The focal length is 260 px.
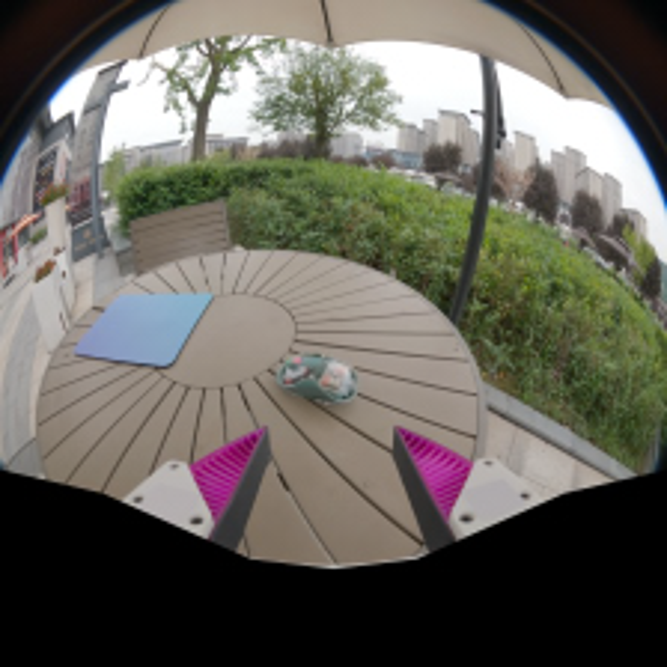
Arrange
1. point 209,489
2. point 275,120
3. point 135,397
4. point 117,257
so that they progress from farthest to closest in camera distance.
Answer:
point 275,120 → point 117,257 → point 135,397 → point 209,489

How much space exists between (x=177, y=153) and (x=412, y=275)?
508.6 cm

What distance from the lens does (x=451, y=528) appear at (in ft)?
0.19

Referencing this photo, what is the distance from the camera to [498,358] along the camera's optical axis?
4.422ft

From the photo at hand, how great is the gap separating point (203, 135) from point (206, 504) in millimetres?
5447

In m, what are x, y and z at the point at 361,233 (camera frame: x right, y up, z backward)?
(0.219, 0.773, -1.934)

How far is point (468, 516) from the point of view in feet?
0.20

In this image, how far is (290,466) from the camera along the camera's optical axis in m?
0.23

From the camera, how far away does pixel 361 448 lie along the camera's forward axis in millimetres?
249

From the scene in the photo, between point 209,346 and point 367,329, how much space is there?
0.25 m

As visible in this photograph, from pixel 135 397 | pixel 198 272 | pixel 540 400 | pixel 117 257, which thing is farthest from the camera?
pixel 117 257

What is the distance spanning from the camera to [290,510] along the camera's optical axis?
0.618 ft

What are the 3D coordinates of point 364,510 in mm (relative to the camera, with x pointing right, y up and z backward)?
(28, -161, -193)

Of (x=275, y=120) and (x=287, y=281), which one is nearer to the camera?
(x=287, y=281)

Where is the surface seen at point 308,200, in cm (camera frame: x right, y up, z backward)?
(-26.4, 135.5, -243.8)

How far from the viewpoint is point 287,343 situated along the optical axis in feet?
1.24

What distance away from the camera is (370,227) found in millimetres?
1915

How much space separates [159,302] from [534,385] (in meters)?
1.90

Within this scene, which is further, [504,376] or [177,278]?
[504,376]

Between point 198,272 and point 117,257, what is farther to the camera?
point 117,257

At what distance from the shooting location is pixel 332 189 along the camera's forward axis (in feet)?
8.65

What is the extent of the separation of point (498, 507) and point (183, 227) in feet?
4.20

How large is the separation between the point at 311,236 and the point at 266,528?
233.3 centimetres
